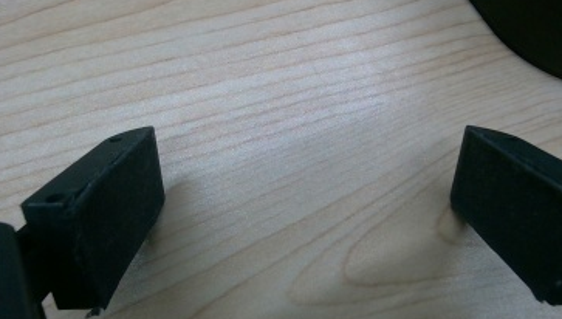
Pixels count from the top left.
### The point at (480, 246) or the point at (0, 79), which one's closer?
point at (480, 246)

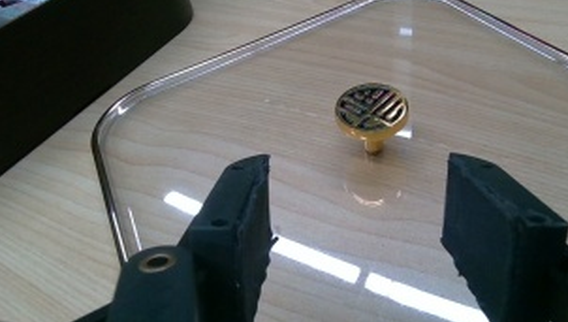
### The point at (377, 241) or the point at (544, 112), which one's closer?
point at (377, 241)

